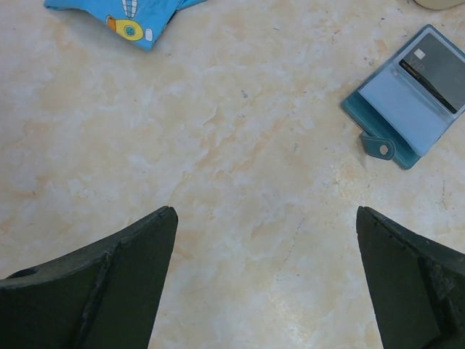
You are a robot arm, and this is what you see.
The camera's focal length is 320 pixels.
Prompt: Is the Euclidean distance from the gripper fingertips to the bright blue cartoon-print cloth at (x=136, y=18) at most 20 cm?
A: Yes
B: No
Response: B

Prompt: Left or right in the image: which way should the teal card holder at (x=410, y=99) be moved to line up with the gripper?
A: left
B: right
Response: A

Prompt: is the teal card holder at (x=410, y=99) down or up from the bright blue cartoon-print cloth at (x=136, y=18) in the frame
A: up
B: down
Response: B

